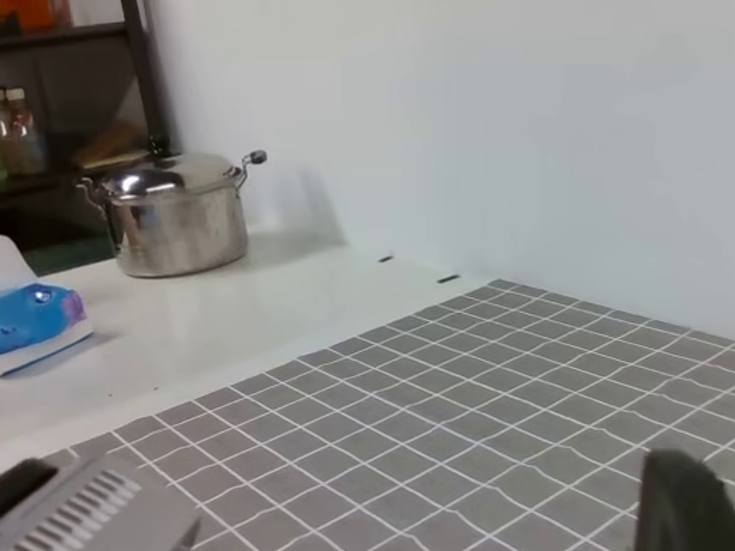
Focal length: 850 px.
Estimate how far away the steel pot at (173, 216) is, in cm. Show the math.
Actual size ≈ 16.2 cm
Edge pixels: (170, 158), (191, 272)
Apparent size = √((191 − 170)² + (272 − 158)²) = 116 px
Distance from the camera = focal length × actual size / apparent size = 850 × 16.2 / 116 = 118.7 cm
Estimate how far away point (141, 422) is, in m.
0.773
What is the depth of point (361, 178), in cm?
122.0
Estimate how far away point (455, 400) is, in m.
0.755
